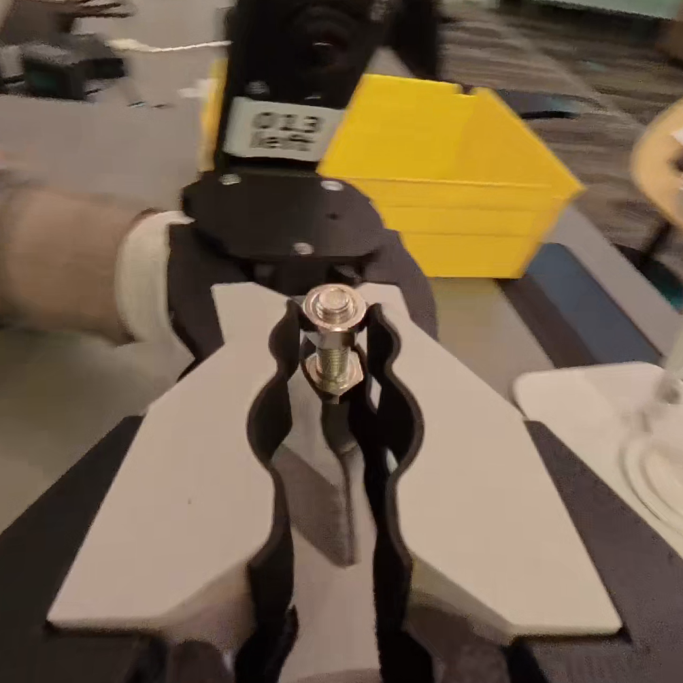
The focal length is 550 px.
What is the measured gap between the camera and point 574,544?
2.85 inches

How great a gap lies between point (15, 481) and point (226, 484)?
10.74 inches

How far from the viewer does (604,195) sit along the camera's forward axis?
98.65 inches

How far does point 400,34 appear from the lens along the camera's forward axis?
1292 mm

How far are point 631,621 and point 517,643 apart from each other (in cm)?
1.4

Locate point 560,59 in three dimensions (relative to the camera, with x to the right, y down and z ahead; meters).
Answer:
(1.587, -2.038, 4.099)

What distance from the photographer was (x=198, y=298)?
0.560 feet

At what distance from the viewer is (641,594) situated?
0.066 m

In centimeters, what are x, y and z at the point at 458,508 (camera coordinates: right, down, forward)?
(1.7, 2.4, 7.7)

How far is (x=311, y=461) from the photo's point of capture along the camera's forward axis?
0.463 ft

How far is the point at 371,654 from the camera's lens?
26.4 centimetres

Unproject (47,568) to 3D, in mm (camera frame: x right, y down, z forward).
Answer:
(-37, 29, 67)

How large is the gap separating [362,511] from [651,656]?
26.5 centimetres

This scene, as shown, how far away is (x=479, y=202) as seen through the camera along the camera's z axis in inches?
17.58

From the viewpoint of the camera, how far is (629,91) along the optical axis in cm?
383.2
